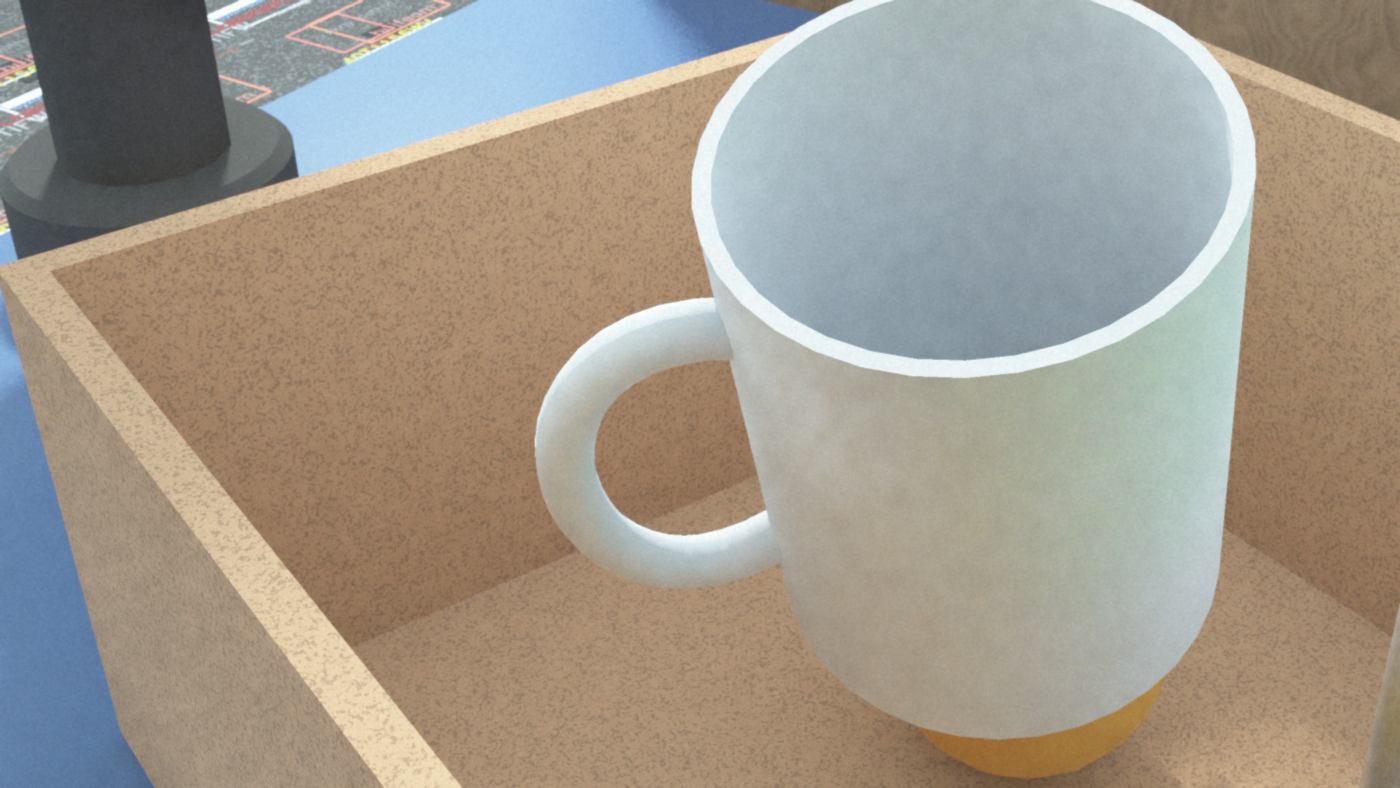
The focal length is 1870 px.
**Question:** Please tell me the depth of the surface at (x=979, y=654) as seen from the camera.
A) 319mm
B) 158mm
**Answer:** A)

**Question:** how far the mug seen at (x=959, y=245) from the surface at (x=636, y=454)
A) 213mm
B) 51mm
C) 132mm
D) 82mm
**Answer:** C)

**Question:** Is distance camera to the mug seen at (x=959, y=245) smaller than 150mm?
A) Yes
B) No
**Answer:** B)

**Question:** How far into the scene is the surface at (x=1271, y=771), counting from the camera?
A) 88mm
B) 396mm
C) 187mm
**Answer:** B)

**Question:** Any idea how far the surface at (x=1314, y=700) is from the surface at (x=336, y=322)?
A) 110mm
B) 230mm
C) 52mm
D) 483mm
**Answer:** B)

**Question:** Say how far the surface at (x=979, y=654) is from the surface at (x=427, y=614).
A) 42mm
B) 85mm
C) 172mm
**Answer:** C)

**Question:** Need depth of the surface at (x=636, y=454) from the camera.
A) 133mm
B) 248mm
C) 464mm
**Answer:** C)

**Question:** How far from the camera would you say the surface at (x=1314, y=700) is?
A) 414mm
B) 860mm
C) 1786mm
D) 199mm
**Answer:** A)

